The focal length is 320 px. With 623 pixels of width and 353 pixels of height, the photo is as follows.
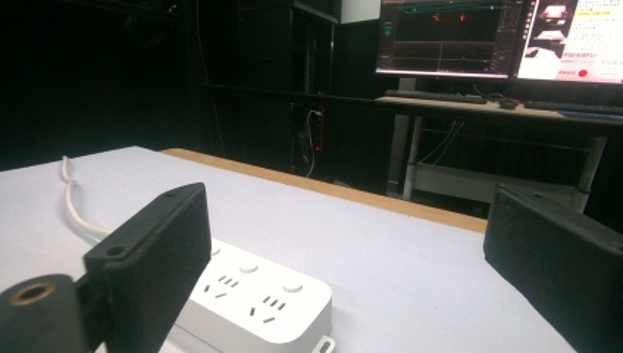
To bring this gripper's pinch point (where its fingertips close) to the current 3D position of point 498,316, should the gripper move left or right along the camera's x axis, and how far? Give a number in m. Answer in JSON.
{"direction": "right", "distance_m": 0.145}

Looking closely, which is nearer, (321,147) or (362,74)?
(362,74)

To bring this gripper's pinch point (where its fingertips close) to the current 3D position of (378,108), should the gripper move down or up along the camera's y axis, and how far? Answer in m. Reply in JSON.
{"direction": "up", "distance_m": 0.258}

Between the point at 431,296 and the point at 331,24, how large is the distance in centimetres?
222.4

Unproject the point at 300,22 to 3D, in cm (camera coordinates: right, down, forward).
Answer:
(-5.8, -84.4, 175.3)

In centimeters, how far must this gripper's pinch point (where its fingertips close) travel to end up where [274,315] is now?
13.2

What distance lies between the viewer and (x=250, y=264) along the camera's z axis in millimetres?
254

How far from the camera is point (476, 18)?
4.907ft

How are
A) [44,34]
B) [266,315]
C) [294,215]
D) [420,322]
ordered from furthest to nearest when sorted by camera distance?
[44,34], [294,215], [420,322], [266,315]

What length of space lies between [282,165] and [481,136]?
1.259m

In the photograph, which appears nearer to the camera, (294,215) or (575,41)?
(294,215)

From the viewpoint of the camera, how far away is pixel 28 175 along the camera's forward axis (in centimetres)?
50.6

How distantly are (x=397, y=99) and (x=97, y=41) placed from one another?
4.307 feet

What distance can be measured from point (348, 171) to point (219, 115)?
3.503 feet

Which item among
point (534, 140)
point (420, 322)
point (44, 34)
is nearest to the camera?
point (420, 322)

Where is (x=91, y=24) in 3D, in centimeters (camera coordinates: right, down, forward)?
(-88.5, -61.3, 127.9)

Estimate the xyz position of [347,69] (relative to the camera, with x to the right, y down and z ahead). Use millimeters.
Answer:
(255, -743, 2233)

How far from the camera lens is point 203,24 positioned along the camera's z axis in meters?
1.561

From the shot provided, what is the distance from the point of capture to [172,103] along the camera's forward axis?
5.407ft

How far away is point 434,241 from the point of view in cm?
37.1

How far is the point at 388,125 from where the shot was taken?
2.099 meters

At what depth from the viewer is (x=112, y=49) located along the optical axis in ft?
4.481

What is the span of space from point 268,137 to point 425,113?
96.1 centimetres

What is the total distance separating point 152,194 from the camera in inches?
18.21

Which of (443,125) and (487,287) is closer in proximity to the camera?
(487,287)

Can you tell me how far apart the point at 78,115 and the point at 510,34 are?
6.328 ft

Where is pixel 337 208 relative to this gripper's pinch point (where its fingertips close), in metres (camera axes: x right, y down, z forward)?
(0.028, 0.039, 0.340)
